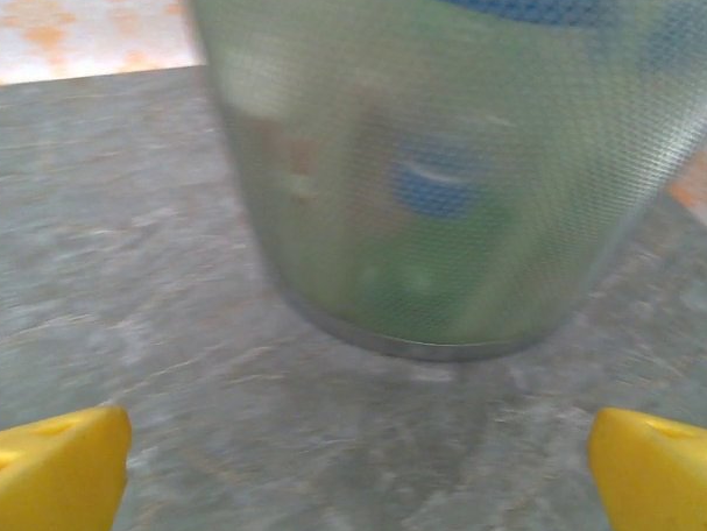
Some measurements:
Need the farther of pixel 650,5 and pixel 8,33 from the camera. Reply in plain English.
The farther one is pixel 8,33.
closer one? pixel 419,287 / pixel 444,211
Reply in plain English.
Going with pixel 444,211.
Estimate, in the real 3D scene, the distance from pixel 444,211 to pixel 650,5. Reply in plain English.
It comes to 0.072 m.
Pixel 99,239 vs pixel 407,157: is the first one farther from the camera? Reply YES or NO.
YES
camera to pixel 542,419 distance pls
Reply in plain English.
The camera is 0.202 m from pixel 542,419.
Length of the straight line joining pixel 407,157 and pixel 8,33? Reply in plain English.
Estimated: 0.468 m.
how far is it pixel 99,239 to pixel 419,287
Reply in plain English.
~0.206 m
